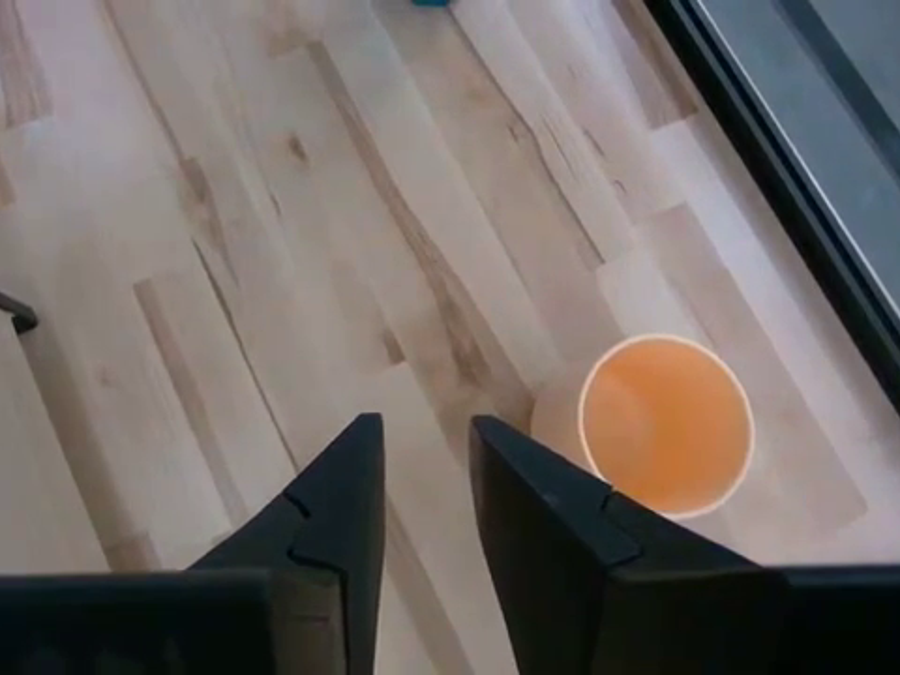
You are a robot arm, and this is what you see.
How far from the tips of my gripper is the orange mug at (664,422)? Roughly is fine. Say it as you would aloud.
Eleven inches.
